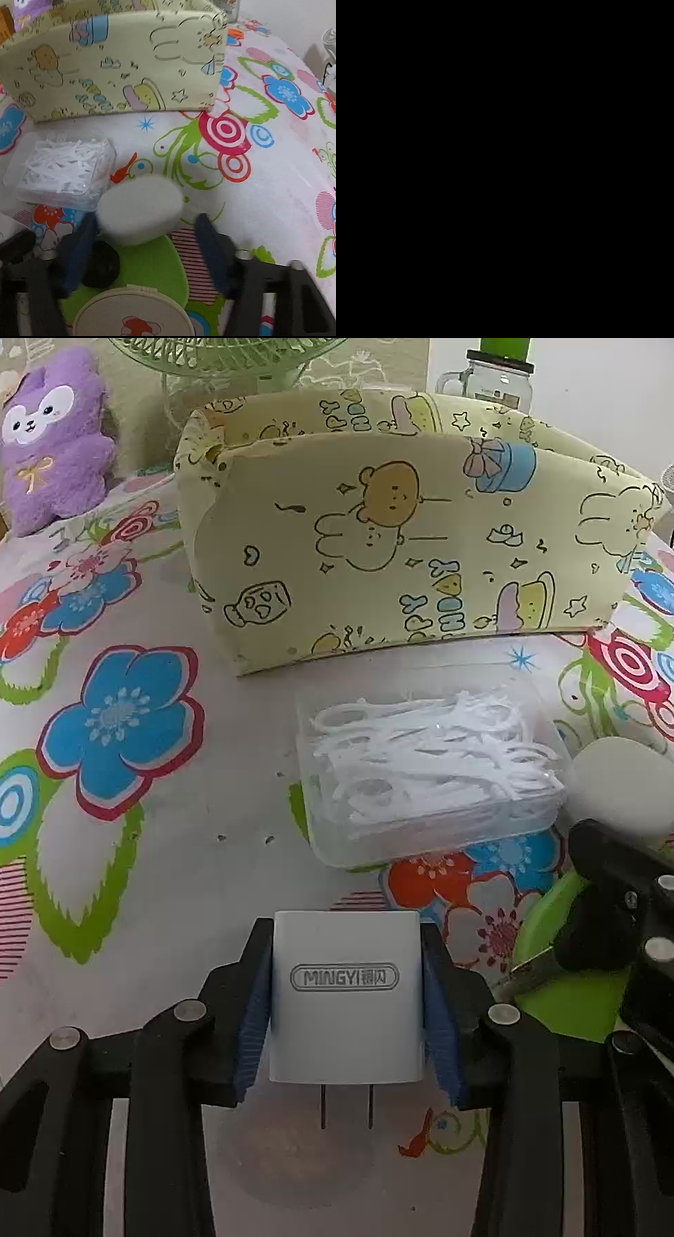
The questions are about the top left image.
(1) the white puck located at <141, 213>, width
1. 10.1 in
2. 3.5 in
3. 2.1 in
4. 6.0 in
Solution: 3. 2.1 in
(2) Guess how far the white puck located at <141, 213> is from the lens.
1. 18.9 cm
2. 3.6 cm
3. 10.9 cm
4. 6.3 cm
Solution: 3. 10.9 cm
